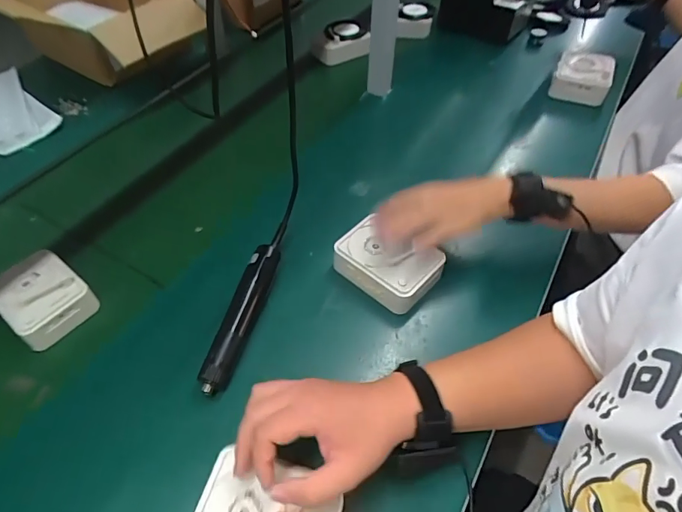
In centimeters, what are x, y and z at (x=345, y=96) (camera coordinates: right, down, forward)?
(0.9, -41.7, 115.5)

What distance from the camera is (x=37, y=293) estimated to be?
541 millimetres

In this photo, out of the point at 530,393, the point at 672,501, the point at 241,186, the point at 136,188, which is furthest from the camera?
the point at 241,186

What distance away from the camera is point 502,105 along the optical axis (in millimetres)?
1079

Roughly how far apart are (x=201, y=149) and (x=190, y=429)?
53.7 cm

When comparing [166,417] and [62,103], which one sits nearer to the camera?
[166,417]

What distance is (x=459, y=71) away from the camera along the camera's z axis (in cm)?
97.9

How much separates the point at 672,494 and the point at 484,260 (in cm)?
44.1

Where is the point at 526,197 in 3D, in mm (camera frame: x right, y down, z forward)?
(218, -70, 544)

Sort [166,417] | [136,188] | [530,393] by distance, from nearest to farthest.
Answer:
[530,393], [166,417], [136,188]

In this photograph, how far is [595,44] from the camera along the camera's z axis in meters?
1.120

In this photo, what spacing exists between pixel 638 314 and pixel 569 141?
62.5 cm

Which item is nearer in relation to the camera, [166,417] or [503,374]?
[503,374]

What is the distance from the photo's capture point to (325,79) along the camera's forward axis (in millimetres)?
1063

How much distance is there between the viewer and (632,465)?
0.268 metres

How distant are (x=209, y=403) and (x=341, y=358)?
6.55 inches

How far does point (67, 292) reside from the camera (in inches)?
21.60

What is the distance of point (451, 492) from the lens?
1.482 feet

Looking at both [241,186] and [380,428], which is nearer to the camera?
[380,428]

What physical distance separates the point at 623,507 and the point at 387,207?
0.405 m

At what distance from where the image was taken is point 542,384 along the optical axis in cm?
44.8

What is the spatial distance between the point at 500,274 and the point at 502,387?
0.237 meters

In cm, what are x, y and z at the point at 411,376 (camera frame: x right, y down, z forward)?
(6.8, 11.9, 44.1)
